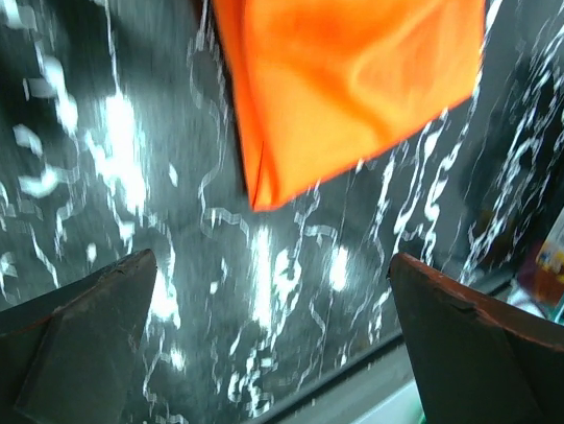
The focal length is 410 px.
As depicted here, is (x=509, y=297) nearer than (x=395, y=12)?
No

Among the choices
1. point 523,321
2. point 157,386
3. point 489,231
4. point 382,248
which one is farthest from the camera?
point 489,231

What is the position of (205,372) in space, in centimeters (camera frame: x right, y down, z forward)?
(-6.1, 12.8, 32.6)

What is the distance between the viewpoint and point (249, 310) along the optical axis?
0.32 metres

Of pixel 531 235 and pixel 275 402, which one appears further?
pixel 531 235

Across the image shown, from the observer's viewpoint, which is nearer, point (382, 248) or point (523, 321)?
point (523, 321)

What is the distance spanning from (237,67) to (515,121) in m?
0.33

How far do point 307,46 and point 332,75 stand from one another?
0.067 feet

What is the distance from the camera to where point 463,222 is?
453mm

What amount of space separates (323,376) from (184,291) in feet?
0.82

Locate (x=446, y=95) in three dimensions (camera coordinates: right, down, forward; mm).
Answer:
(112, -79, 275)

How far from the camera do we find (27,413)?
72mm

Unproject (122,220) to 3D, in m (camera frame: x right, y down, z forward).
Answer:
(-0.085, 0.005, 0.215)

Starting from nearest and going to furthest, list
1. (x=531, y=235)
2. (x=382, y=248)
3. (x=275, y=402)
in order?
(x=382, y=248)
(x=275, y=402)
(x=531, y=235)

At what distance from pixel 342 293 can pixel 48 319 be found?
0.32 meters

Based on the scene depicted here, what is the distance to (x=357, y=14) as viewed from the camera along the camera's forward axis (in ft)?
0.60

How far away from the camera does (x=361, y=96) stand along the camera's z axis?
0.21 m

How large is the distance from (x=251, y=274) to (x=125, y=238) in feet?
0.34

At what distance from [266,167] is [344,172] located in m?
0.09

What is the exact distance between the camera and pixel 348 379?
48.9cm

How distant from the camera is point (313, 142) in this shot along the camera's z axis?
22.0cm

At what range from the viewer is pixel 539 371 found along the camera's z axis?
0.214 ft

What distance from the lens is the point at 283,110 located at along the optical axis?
19.8cm
